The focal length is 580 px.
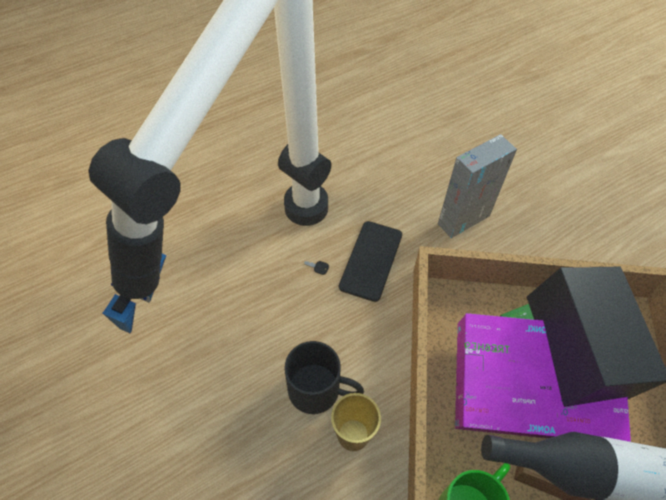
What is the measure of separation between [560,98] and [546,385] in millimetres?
688

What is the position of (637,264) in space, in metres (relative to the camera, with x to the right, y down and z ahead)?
(0.525, 0.025, 0.995)

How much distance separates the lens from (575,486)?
2.256 ft

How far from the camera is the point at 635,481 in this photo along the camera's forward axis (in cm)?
68.8

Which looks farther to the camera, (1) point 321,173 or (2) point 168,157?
(1) point 321,173

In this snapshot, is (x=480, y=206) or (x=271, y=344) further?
(x=480, y=206)

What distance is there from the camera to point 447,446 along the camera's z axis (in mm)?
819

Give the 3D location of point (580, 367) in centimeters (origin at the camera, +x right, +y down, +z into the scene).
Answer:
(32.2, 15.2, 74.9)

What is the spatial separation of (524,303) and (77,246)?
2.510 ft

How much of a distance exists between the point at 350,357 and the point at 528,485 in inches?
12.00

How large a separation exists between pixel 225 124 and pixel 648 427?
0.909 m

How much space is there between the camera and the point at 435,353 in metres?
0.896

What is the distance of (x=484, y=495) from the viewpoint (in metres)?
0.778

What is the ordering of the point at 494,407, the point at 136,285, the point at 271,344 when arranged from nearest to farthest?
the point at 136,285, the point at 494,407, the point at 271,344

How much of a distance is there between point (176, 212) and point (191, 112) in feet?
1.615

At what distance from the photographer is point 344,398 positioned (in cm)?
77.4

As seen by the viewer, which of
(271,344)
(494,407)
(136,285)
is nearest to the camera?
(136,285)

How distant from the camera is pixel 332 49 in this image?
129.7 centimetres

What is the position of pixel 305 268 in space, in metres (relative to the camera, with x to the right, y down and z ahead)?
(-0.046, 0.032, 0.981)

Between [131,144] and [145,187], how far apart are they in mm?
53

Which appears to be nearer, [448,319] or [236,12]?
[236,12]

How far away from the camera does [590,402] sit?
783mm

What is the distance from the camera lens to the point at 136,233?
0.614 m
